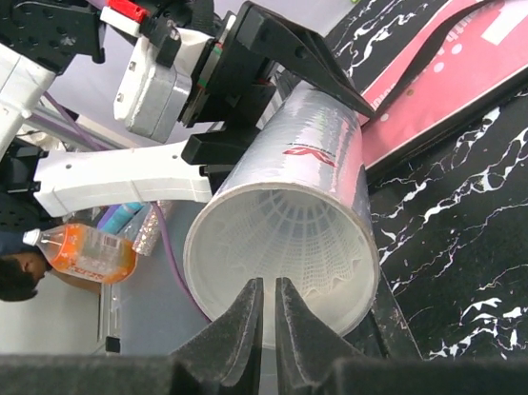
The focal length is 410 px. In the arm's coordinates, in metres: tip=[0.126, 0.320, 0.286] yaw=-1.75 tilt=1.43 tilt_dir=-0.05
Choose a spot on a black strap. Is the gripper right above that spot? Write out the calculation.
Black strap: at (425, 54)
Spot straight below the gripper: (509, 383)
Gap right in the picture: about 0.015 m (as if seen from straight overhead; perspective puts the point's pixel left of the landing spot)
Gap up in the picture: about 0.347 m
Picture right, in the arm's axes = (cos(yaw), sin(yaw)) = (cos(-1.75), sin(-1.75)) = (-0.178, -0.984)
Picture up, in the arm's axes = (-sin(yaw), cos(yaw)) = (0.984, -0.178)
Move = gap right * picture right + gap up * picture up = 0.015 * (-0.178, -0.984) + 0.347 * (0.984, -0.178) = (0.339, -0.077) m
New position = tip + move = (0.126, 0.320) + (0.339, -0.077) = (0.465, 0.243) m
Length of the move = sqrt(0.339^2 + (-0.077)^2) = 0.348 m
Lined up (within 0.02 m)? 0.348 >= 0.02, so no
